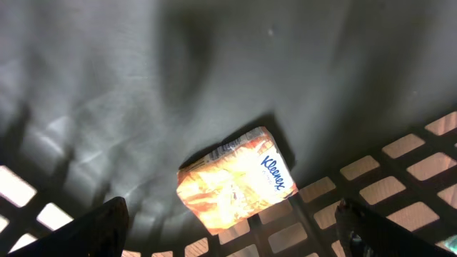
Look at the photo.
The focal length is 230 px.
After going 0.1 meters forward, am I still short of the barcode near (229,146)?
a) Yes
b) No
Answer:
b)
